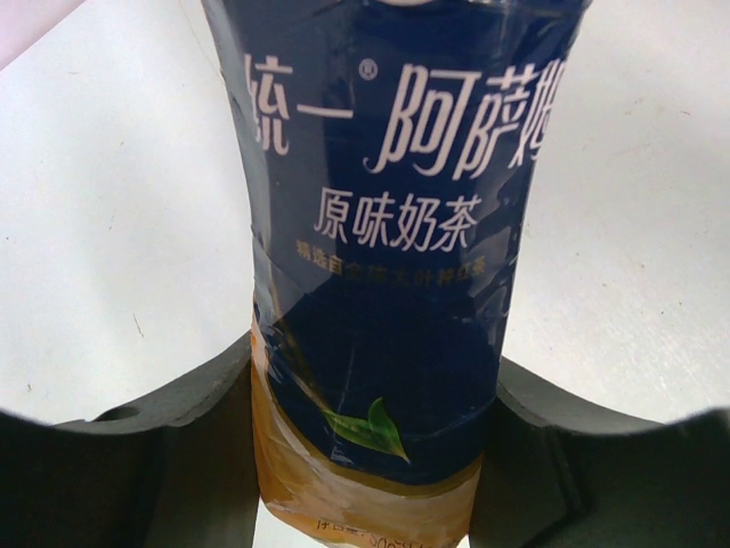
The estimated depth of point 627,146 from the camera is 32.2 cm.
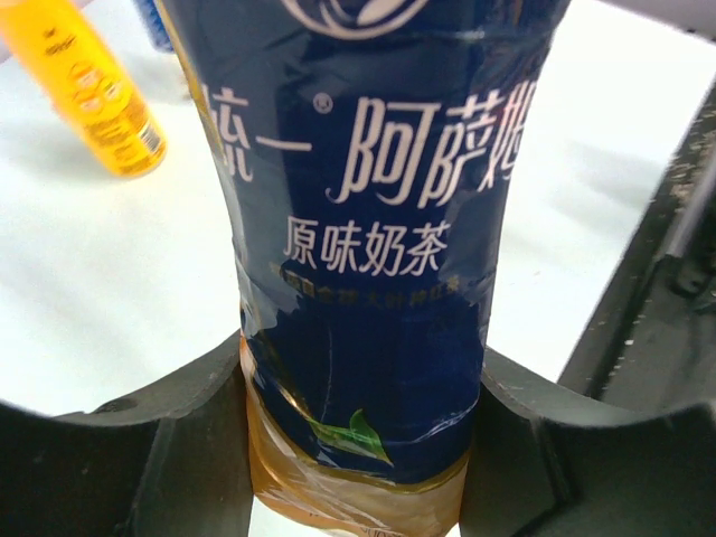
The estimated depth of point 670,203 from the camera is 42.3 cm.
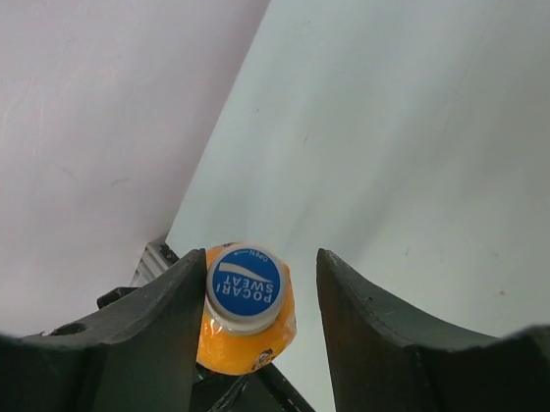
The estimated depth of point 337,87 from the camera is 57.8 cm.
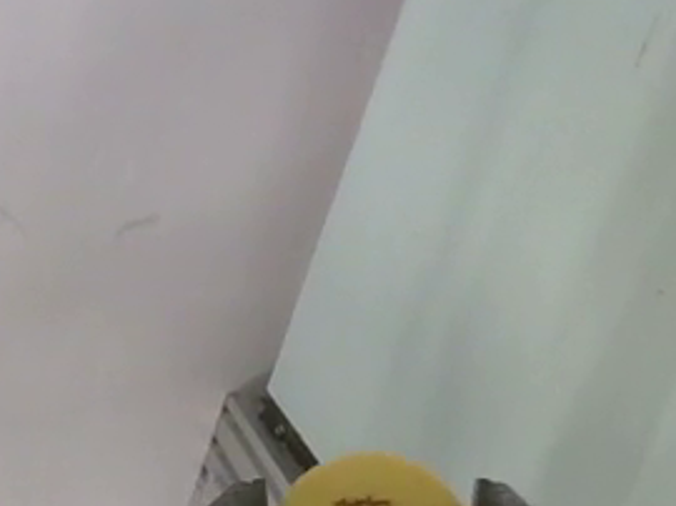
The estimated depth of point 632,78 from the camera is 47.7 cm.
